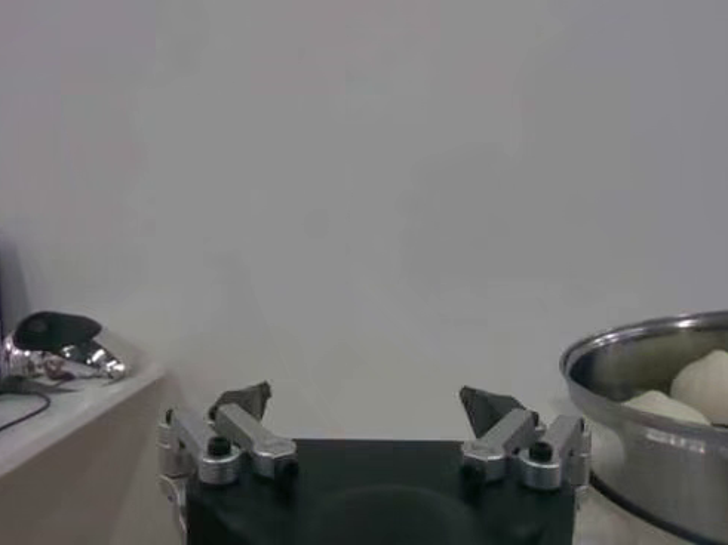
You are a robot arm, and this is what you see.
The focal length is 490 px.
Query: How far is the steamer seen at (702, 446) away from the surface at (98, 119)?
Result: 82.7 centimetres.
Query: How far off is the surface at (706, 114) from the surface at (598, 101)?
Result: 13.6 centimetres.
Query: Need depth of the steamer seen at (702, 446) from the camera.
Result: 28.2 centimetres.
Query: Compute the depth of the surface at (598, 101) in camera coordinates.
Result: 66.4 centimetres.
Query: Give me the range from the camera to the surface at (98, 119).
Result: 73.7 centimetres.
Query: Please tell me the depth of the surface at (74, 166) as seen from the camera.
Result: 74.7 centimetres.
